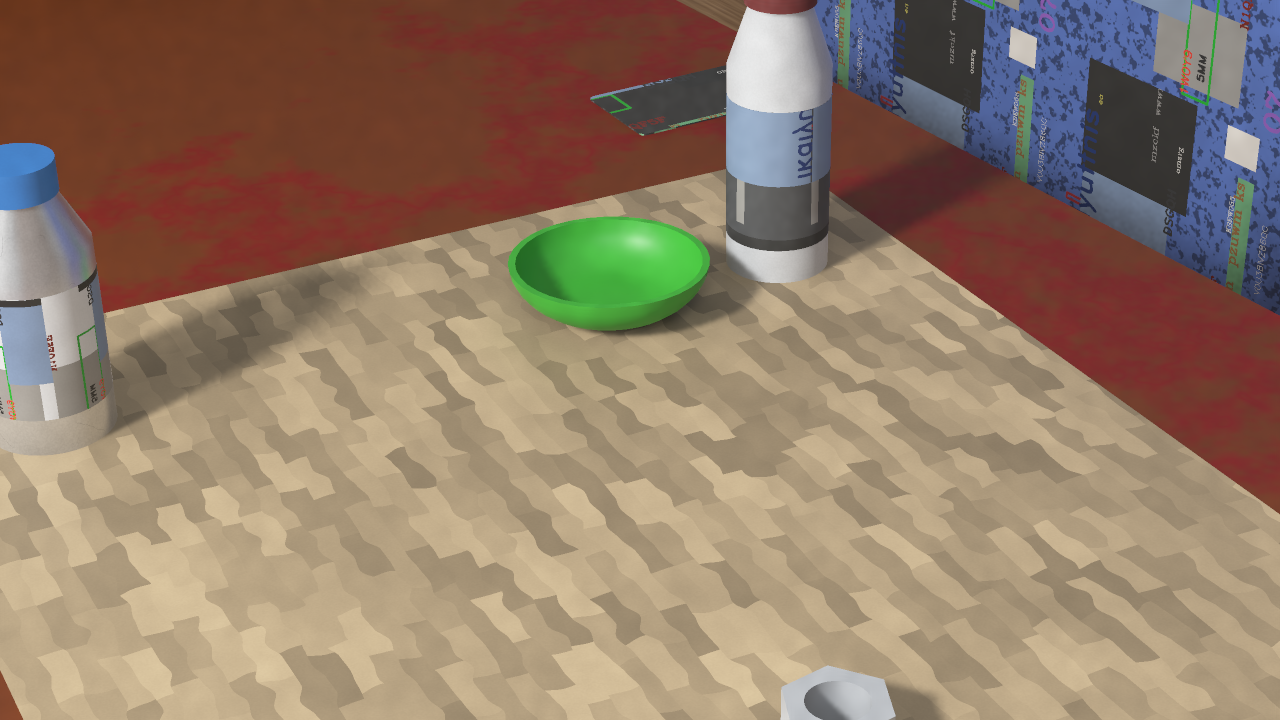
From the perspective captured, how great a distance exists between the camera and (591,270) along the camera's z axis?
3.308 feet

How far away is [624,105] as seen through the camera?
46.20 inches

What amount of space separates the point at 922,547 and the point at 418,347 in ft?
0.79

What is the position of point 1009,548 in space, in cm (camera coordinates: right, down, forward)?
(12.8, 6.6, 82.9)

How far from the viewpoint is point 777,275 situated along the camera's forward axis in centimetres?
100.5

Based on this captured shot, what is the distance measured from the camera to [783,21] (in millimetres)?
958

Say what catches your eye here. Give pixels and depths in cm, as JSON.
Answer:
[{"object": "card", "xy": [669, 101], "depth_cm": 117.7}]

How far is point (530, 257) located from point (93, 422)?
0.20 metres

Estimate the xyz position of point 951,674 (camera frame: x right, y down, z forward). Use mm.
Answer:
(100, 101, 767)

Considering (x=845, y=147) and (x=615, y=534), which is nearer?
(x=615, y=534)

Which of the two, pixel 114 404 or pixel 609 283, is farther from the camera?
pixel 609 283

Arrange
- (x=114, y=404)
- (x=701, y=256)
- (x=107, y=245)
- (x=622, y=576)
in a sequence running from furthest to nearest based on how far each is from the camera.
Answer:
(x=107, y=245)
(x=701, y=256)
(x=114, y=404)
(x=622, y=576)

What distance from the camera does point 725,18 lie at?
10.130ft

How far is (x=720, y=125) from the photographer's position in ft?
3.78

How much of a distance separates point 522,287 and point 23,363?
20.0 centimetres

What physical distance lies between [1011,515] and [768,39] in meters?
0.23

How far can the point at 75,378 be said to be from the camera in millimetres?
883

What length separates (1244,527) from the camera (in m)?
0.84
